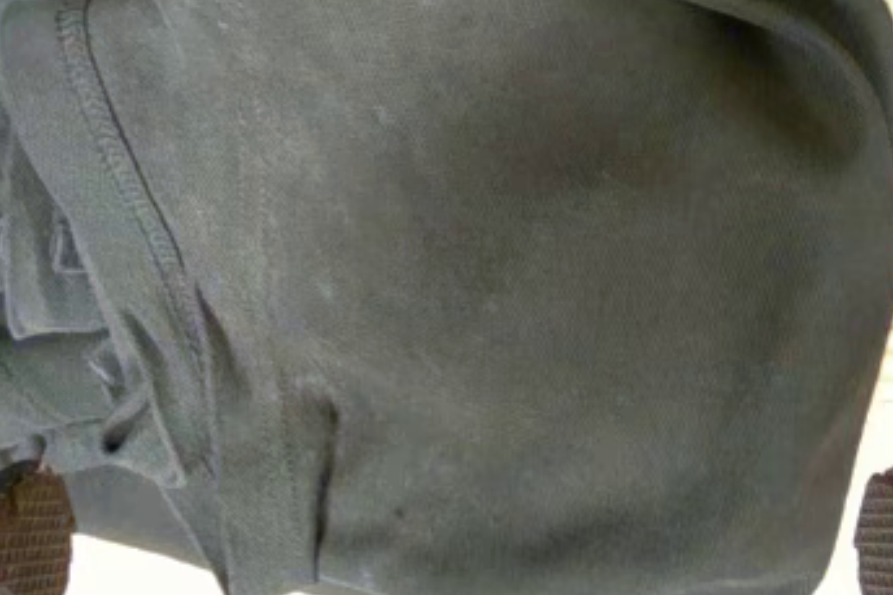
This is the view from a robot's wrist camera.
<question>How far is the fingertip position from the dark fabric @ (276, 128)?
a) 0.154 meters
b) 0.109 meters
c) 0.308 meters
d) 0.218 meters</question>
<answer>b</answer>
